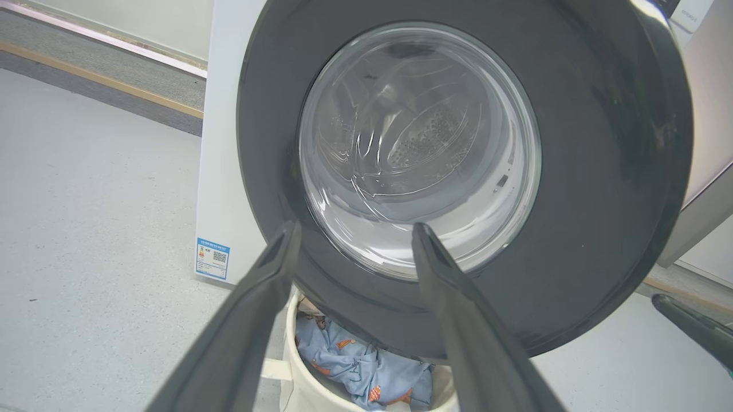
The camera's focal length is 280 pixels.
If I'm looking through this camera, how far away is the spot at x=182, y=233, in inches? 29.4 inches
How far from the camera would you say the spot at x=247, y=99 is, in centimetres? 37.6 centimetres
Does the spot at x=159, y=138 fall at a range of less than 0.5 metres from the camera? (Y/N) N
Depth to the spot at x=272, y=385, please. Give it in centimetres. 53.1 centimetres
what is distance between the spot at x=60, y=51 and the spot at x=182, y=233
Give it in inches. 43.8 inches
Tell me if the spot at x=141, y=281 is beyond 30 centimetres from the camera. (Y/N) Y
